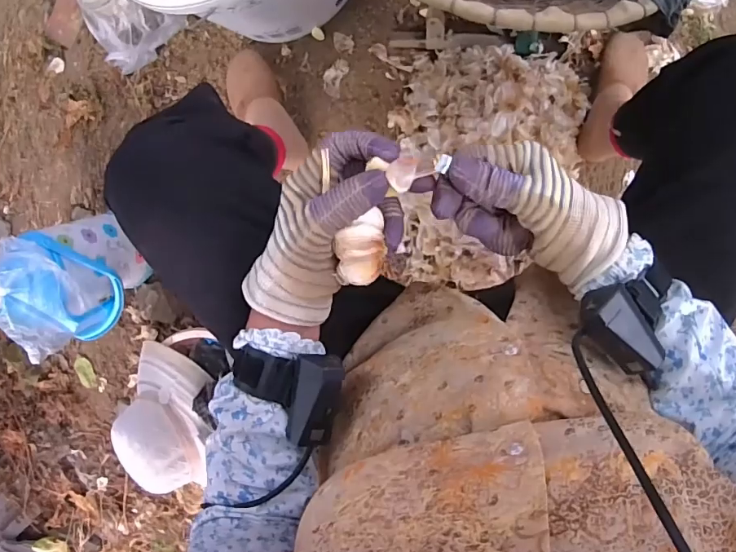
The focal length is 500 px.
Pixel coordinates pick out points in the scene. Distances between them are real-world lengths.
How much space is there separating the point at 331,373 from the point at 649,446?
0.708 ft

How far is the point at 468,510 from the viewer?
23.8cm

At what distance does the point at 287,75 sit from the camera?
853 mm

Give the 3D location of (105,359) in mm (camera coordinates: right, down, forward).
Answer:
(-620, 198, 1059)

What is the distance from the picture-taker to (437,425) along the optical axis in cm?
31.6

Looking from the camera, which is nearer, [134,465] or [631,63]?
[631,63]

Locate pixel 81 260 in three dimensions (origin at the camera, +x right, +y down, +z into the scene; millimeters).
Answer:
(-481, -23, 744)

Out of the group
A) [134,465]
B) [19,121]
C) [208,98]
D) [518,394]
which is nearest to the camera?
[518,394]

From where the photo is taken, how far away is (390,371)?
369mm

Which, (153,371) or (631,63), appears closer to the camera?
(631,63)

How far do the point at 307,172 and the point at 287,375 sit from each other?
15.4 cm

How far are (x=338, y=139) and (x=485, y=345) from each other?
17.7cm

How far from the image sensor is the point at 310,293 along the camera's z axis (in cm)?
37.8

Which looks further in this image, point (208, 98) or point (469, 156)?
point (208, 98)

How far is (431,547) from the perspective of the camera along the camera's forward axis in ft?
0.728

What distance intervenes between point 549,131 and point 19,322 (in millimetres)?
892

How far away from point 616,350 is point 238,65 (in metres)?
0.791

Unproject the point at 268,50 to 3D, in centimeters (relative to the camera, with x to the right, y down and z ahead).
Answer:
(-19.0, -41.4, 85.1)

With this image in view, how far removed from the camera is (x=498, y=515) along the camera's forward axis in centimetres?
22.9

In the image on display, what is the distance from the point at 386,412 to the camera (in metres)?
0.343

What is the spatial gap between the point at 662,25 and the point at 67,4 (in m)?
1.159

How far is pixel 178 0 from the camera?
50.0cm

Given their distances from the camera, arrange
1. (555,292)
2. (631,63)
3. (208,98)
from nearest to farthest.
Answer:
(555,292) < (208,98) < (631,63)
